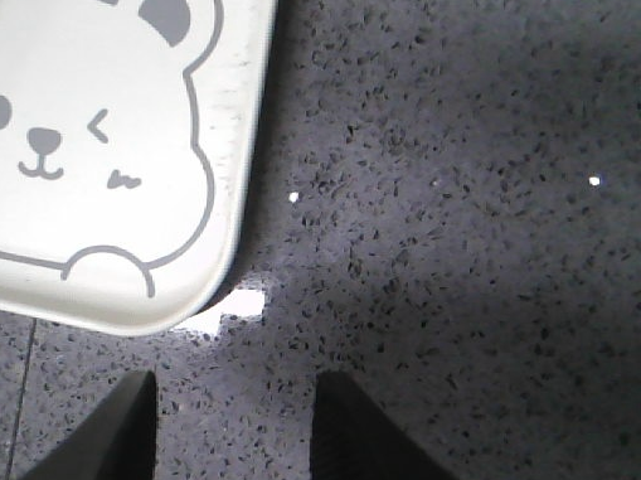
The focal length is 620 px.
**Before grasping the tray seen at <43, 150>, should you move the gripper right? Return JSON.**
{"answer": false}

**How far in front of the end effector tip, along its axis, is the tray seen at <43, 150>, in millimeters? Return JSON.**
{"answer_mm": 94}

